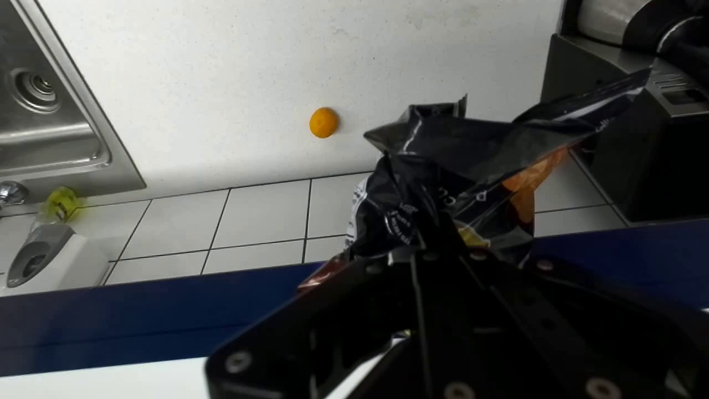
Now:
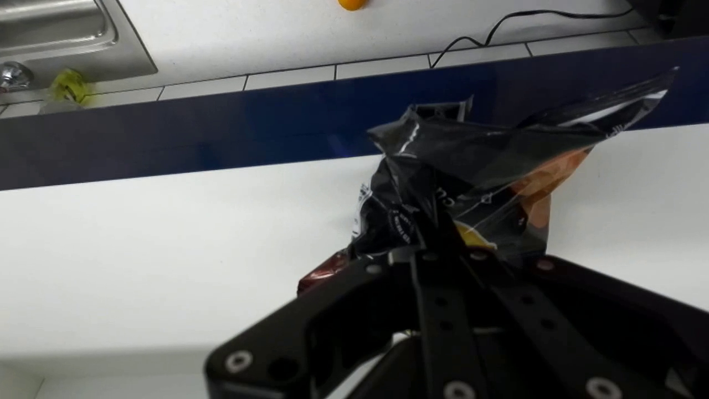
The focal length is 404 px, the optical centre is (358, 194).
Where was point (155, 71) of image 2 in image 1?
[144, 186]
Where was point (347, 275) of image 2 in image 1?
on the gripper
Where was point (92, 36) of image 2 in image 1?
[87, 159]
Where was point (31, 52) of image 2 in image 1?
[28, 173]
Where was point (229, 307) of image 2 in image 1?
out of view
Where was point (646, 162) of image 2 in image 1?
hidden
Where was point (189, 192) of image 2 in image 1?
[156, 375]
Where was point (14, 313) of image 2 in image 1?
out of view
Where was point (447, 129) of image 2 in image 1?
moved
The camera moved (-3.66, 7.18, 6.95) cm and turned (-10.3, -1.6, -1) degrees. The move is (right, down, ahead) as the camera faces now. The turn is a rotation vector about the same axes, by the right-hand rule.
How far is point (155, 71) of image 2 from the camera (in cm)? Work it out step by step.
In image 1: (144, 186)
Lens distortion: small
Without the rotation = (144, 186) rotated by (10.3, 1.6, 1) degrees = (155, 109)
Disparity in y = 109 - 71 = 38 px
Pixels from centre = 109 - 194 = -85 px
Depth = (focal length · move down - pixels from centre · move ahead) / disparity = (404 · 7.18 - (-85) · 6.95) / 38 = (2900.72 - (-590.75)) / 38 = 3491.47 / 38 = 91.9 cm
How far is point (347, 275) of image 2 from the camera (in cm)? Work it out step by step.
In image 1: it moves with the camera, so can't triangulate
Depth ≈ 11.7 cm
